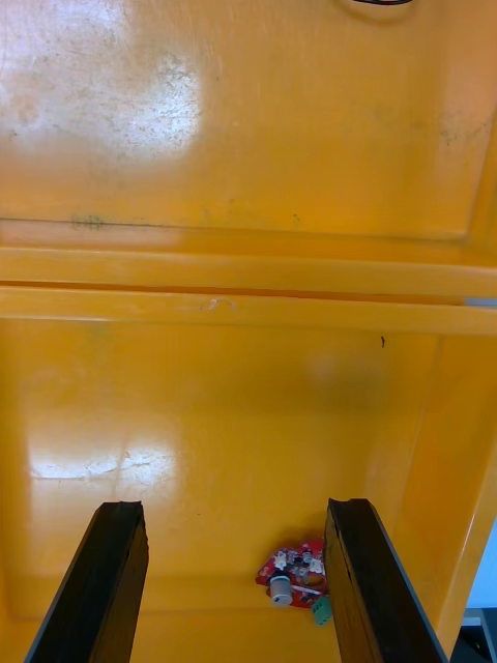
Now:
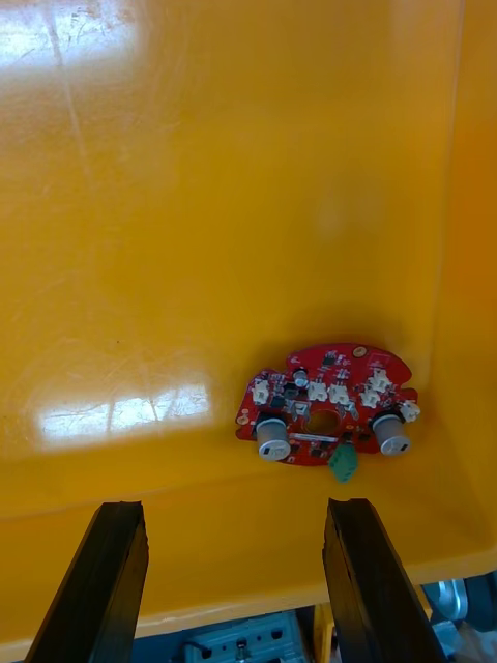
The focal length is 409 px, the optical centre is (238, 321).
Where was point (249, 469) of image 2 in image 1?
[256, 603]
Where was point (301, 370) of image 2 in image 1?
[308, 551]
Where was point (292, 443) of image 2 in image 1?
[292, 593]
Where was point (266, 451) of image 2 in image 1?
[277, 599]
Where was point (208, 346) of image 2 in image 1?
[252, 524]
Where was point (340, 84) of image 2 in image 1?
[360, 404]
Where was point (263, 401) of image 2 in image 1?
[281, 567]
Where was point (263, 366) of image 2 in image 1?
[283, 540]
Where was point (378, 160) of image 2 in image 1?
[375, 441]
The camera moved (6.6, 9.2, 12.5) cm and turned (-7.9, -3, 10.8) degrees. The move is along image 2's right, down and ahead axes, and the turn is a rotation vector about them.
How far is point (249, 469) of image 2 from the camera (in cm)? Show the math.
Same point in image 1: (256, 603)
Lens distortion: small
Corrected for the turn = (256, 603) rotated by (7.9, 3, -10.8) degrees = (319, 519)
Disparity in x = 319 - 249 = 70 px
Pixels from centre = 319 - 238 = 81 px
Depth = (focal length * move right - pixels from centre * move ahead) / disparity = (409 * 6.6 - 81 * 12.5) / 70 = (2699.4 - 1012.5) / 70 = 1686.9 / 70 = 24.1 cm
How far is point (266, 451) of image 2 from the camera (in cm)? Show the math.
Same point in image 1: (277, 599)
Lens distortion: small
Corrected for the turn = (277, 599) rotated by (7.9, 3, -10.8) degrees = (338, 513)
Disparity in x = 338 - 266 = 72 px
Pixels from centre = 338 - 238 = 100 px
Depth = (focal length * move right - pixels from centre * move ahead) / disparity = (409 * 6.6 - 100 * 12.5) / 72 = (2699.4 - 1250) / 72 = 1449.4 / 72 = 20.1 cm
